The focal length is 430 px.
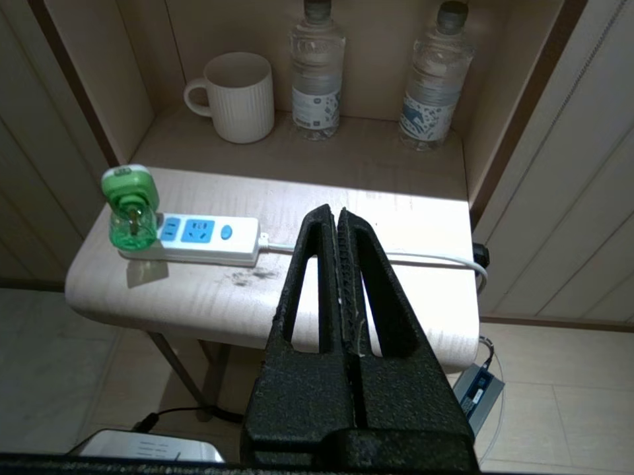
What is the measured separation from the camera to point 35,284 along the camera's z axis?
1.225 meters

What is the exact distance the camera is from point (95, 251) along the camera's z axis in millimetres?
509

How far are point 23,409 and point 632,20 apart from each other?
146.9 centimetres

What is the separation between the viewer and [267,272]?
0.485 meters

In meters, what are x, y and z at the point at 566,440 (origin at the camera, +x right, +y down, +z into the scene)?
(0.637, 0.520, 1.106)

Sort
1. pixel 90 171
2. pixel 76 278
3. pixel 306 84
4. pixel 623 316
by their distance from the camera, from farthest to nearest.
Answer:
pixel 623 316 → pixel 90 171 → pixel 306 84 → pixel 76 278

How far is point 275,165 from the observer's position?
2.007ft

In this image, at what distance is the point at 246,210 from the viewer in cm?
55.5

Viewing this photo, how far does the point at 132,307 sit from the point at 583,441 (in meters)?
1.176

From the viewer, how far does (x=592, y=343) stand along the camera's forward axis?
1263mm

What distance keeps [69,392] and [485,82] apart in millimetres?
1228

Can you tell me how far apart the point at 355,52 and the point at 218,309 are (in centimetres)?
39.7

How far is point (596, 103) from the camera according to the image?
0.564m

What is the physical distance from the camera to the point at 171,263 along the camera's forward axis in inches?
19.64

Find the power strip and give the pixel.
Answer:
[205,235]

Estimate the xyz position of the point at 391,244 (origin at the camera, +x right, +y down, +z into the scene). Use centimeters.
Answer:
(8.8, 0.8, 51.2)

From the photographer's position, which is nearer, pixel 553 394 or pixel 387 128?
pixel 387 128

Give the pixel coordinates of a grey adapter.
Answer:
(475, 389)

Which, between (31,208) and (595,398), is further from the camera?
(595,398)
